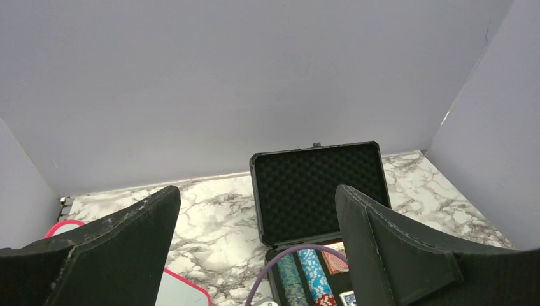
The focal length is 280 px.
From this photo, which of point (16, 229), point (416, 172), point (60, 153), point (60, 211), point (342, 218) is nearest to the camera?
point (342, 218)

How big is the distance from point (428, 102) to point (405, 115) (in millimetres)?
80

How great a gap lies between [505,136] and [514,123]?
0.134 ft

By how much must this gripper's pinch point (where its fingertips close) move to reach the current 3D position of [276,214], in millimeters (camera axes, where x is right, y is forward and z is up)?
(17, 487, -116)

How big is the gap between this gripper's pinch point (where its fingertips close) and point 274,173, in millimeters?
502

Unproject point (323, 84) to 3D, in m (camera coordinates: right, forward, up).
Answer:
(0.133, 0.713, 0.185)

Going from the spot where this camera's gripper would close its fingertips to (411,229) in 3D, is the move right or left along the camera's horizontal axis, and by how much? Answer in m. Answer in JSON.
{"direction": "right", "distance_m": 0.050}

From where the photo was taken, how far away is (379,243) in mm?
92

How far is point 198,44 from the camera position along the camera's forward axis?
569mm

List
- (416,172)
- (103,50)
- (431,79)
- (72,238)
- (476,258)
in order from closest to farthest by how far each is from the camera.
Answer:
(476,258), (72,238), (103,50), (431,79), (416,172)

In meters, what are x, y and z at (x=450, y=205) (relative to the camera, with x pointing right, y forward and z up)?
(0.527, 0.809, -0.146)

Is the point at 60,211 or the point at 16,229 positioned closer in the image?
the point at 16,229

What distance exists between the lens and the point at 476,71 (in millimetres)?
801

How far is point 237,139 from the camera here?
0.762m

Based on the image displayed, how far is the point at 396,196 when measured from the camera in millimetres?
818

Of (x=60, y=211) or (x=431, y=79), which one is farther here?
(x=431, y=79)

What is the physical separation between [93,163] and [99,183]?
0.075 meters

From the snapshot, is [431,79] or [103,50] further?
[431,79]

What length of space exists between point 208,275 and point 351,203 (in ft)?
1.840

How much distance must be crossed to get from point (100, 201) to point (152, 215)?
740 mm

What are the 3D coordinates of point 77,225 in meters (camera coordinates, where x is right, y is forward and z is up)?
(-0.270, 0.378, -0.096)

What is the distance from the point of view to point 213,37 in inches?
22.33

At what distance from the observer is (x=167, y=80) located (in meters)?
0.603

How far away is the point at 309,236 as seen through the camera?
63.7 cm

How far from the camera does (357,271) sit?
4.55 inches

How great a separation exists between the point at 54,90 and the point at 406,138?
99.0 cm

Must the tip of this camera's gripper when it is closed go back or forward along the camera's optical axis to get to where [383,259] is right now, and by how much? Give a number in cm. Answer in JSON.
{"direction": "back", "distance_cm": 6.0}
